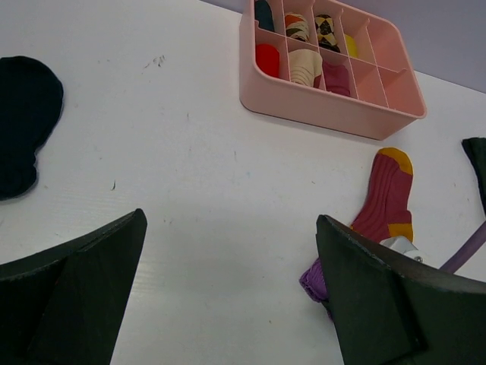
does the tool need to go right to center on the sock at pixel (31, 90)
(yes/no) no
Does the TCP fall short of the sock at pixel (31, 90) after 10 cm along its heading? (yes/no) yes
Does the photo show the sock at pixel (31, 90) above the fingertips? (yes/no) yes
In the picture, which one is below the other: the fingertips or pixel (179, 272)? pixel (179, 272)
